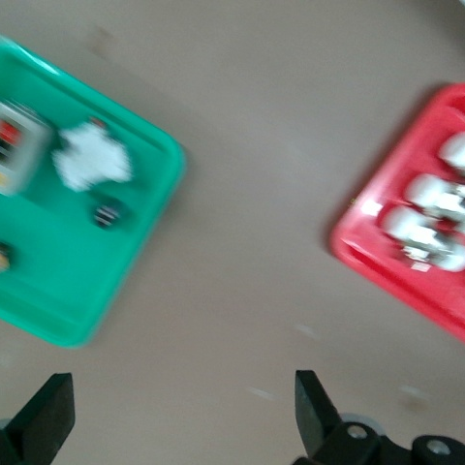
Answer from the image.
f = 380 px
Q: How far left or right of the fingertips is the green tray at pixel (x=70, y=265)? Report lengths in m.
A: left 0.187 metres
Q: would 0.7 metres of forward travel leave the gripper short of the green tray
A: no
